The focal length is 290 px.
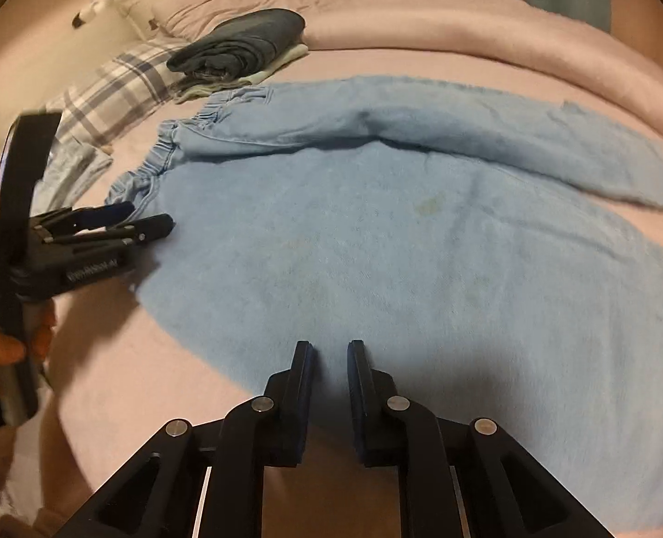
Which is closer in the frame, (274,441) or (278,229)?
(274,441)

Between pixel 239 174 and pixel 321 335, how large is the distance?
15.6 centimetres

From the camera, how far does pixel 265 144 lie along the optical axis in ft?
0.714

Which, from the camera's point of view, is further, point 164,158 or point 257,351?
point 164,158

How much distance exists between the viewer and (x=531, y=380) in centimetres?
9.5

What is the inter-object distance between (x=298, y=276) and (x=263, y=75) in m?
0.436

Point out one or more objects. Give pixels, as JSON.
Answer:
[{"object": "pants", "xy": [381, 247]}, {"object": "pink bedsheet", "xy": [102, 376]}]

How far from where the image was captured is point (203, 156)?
0.788ft

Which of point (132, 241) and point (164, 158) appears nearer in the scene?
point (132, 241)

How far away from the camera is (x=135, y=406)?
0.114m

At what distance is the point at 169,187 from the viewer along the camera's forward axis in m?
0.227

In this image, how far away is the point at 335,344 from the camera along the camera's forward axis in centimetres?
12.5

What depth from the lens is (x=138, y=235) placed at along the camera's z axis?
0.527 ft

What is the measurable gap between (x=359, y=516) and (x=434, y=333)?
85mm

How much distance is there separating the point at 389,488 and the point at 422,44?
22.71 inches

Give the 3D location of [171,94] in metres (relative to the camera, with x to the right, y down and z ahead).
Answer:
(-0.395, -0.434, 0.526)

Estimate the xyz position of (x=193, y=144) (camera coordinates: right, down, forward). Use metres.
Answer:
(-0.134, -0.122, 0.235)

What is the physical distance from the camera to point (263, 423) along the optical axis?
0.225 ft
